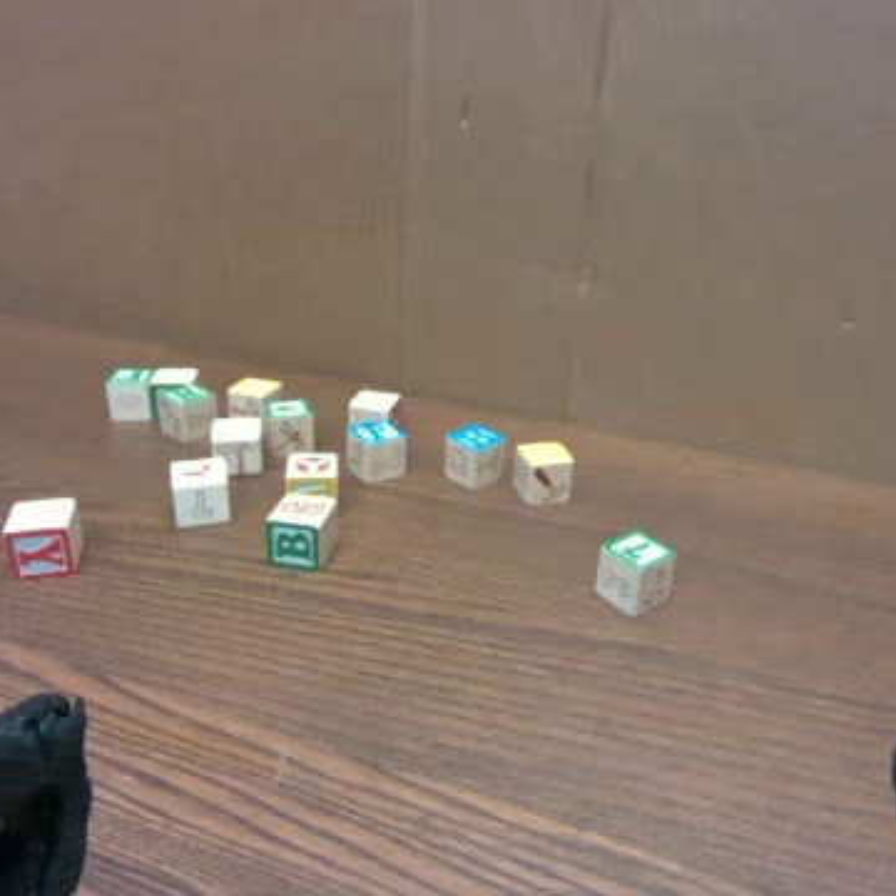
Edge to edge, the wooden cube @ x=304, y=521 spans 0.037 m.
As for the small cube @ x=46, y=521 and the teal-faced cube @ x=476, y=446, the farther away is the teal-faced cube.
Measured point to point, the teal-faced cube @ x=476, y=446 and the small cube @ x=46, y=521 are 0.250 m apart.
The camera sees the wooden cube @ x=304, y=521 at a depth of 0.434 m.
